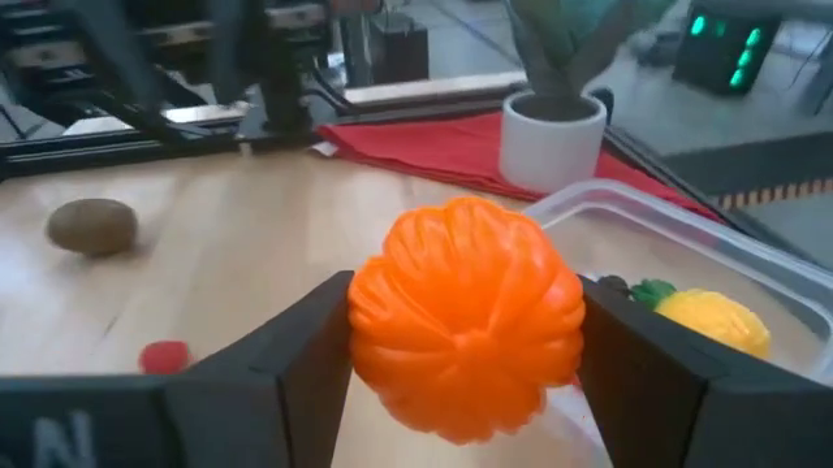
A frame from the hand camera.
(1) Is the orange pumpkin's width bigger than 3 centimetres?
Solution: Yes
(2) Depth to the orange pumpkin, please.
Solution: 7.7 centimetres
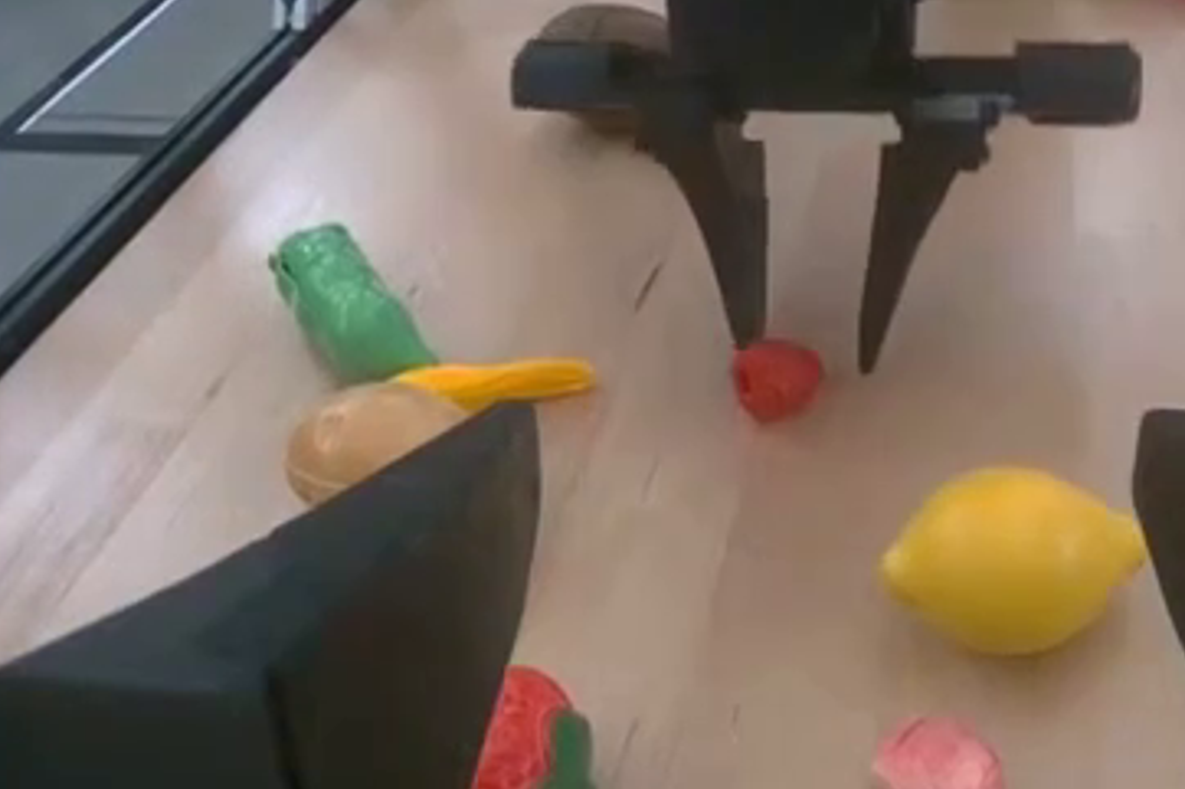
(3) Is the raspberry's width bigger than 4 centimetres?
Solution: No
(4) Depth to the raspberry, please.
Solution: 31.8 centimetres
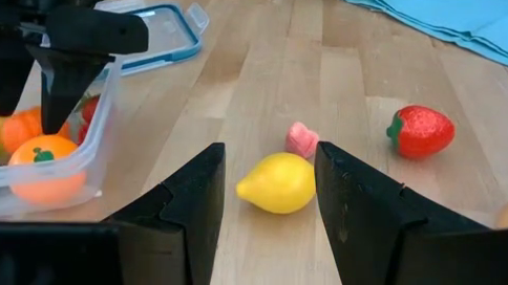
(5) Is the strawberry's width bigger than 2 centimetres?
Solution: Yes
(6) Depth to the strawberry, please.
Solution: 26.8 centimetres
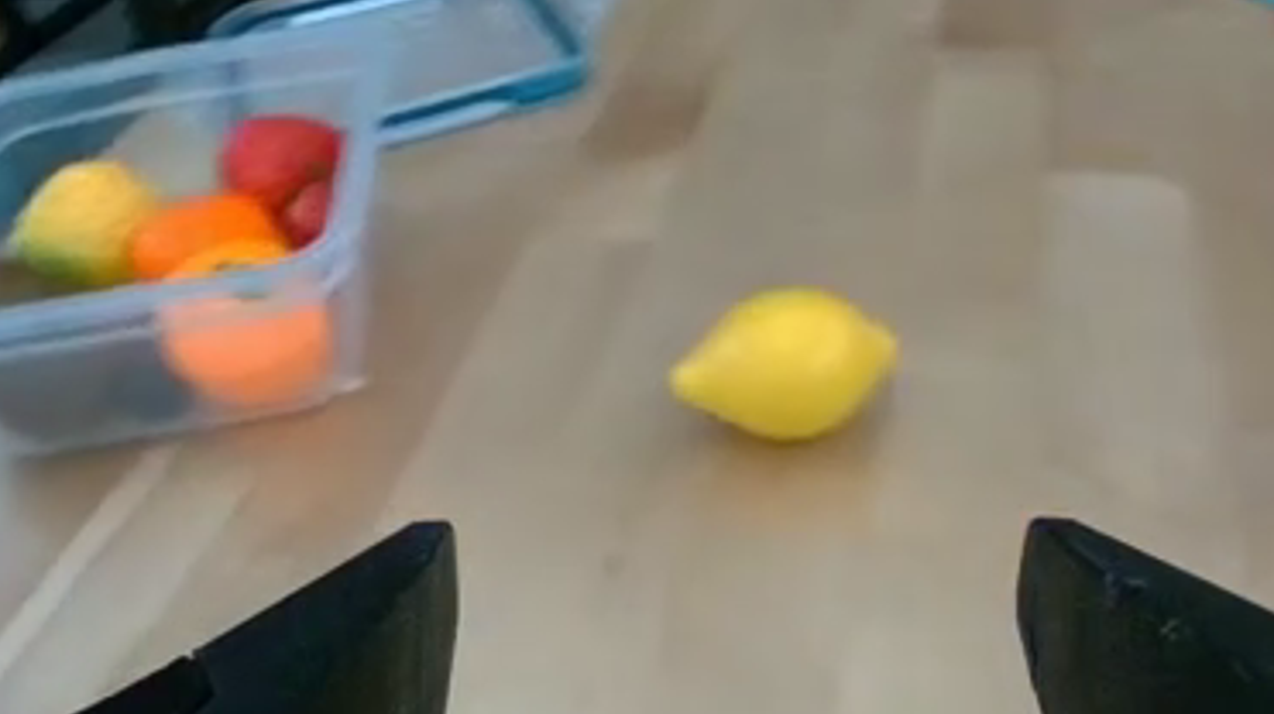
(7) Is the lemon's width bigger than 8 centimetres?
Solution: No
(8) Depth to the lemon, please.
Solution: 30.6 centimetres
